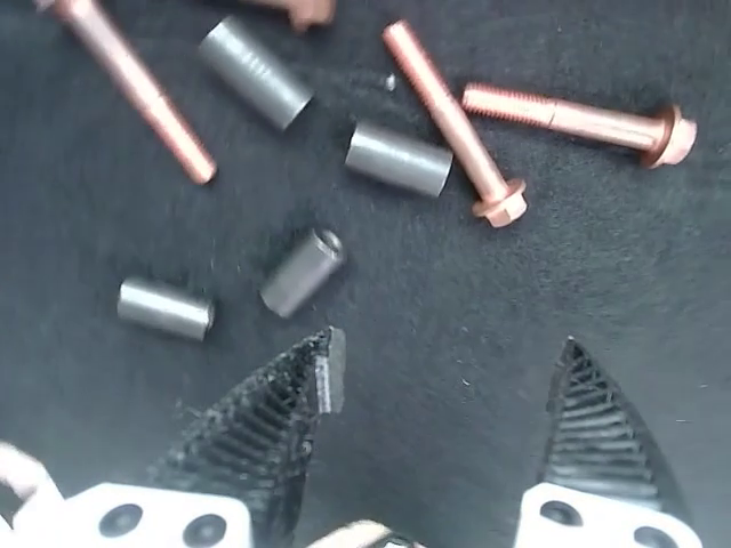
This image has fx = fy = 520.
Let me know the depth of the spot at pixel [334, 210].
20.3 cm or so.
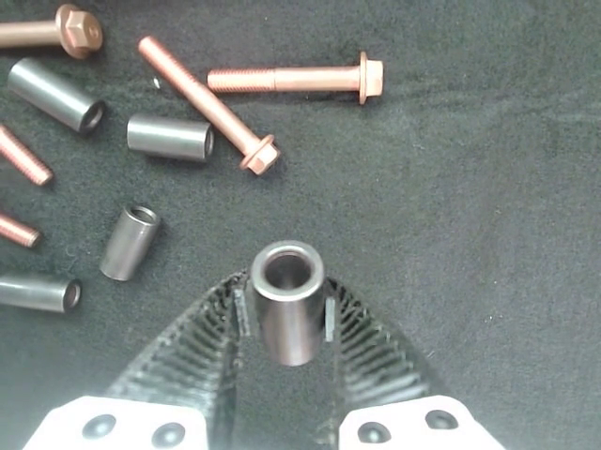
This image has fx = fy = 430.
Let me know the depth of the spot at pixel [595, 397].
23.0 cm or so.
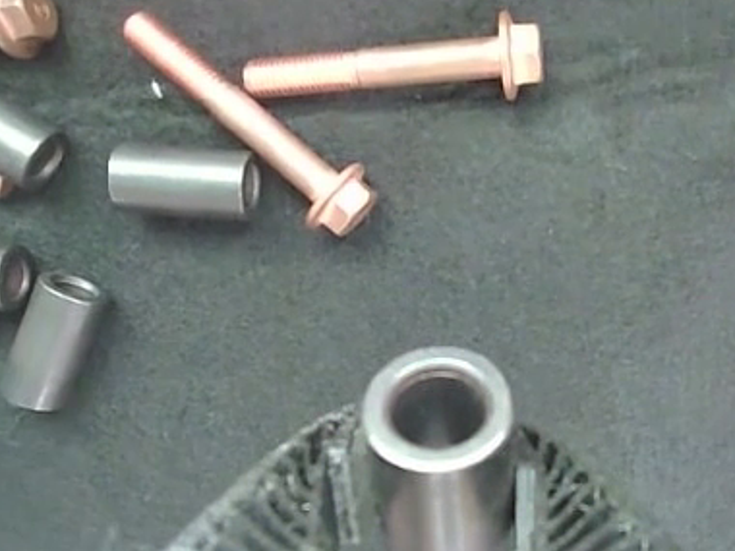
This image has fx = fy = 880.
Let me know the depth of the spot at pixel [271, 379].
25.4 cm or so.
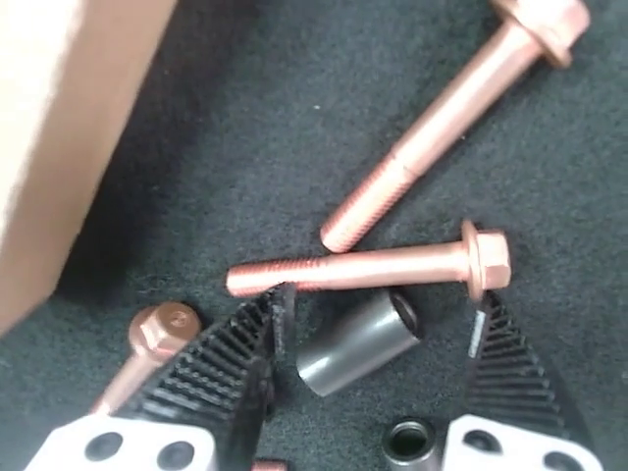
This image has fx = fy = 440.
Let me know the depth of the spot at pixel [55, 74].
8.3 cm or so.
